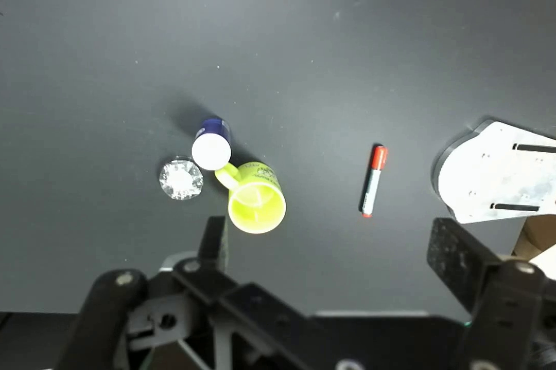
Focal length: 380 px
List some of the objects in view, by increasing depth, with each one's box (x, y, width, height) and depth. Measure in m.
1. blue and white bottle: [192, 118, 39, 53]; 0.517 m
2. crumpled silver foil: [159, 158, 44, 42]; 0.621 m
3. yellow mug: [215, 162, 71, 72]; 0.636 m
4. red and white marker: [361, 145, 27, 72]; 0.639 m

